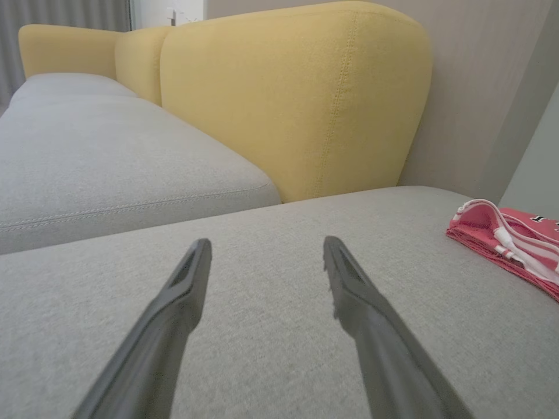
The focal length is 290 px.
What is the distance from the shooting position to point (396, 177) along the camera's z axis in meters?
0.73

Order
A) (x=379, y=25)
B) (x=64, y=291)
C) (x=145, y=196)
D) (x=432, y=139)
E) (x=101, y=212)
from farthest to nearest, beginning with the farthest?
1. (x=432, y=139)
2. (x=379, y=25)
3. (x=145, y=196)
4. (x=101, y=212)
5. (x=64, y=291)

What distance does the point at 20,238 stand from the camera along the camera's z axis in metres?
0.34

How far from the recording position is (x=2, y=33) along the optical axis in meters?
2.37

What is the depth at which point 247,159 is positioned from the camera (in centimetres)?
70.3

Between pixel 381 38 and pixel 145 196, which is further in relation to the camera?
pixel 381 38

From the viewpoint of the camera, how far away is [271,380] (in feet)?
0.52

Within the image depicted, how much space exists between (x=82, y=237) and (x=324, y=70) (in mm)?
488

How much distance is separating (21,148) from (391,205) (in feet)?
2.21

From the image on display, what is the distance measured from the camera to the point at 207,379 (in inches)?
6.00

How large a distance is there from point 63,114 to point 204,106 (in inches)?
15.98

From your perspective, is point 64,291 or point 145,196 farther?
point 145,196

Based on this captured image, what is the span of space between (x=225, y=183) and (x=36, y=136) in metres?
0.43

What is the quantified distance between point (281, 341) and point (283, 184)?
0.50 metres

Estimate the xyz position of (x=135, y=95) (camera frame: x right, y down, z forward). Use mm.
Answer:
(-782, -623, 1516)

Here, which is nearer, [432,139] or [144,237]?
[144,237]

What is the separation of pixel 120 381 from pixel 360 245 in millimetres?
282

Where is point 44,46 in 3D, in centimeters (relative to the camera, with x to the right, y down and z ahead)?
(-172.2, -120.2, 197.1)

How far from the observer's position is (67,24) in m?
2.63

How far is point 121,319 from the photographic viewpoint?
7.14 inches

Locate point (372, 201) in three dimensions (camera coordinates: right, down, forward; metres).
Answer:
(0.145, -0.012, 0.454)

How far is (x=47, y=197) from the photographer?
1.262 feet

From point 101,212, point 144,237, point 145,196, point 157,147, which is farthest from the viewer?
point 157,147
